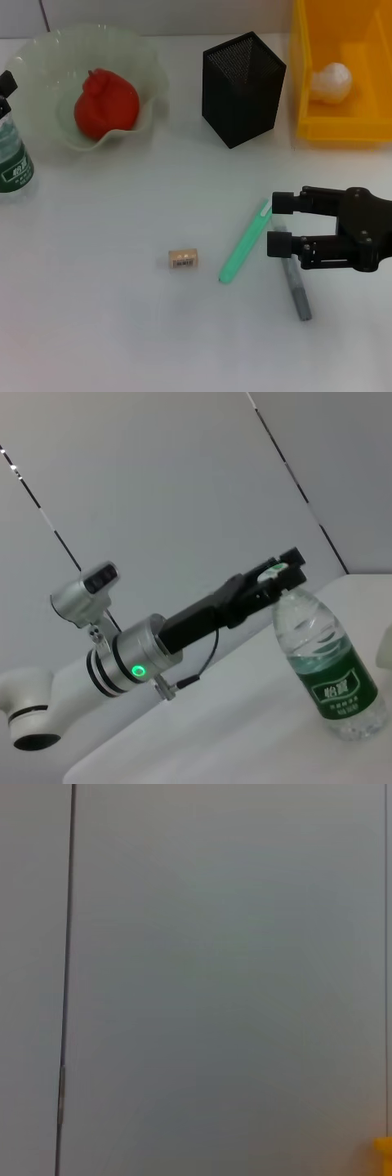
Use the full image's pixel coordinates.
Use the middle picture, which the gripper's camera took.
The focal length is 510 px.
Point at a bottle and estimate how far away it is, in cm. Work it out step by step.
Position in the image: (325, 666)
Endpoints: (285, 593), (369, 736)
Span in the image = √((369 - 285)² + (736 - 593)²) = 166 px
Actual span ≈ 15.4 cm
Depth = focal length × actual span / span in the image = 510 × 15.4 / 166 = 47.3 cm
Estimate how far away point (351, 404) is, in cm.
67.7
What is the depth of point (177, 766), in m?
0.635
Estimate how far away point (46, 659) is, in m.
0.825
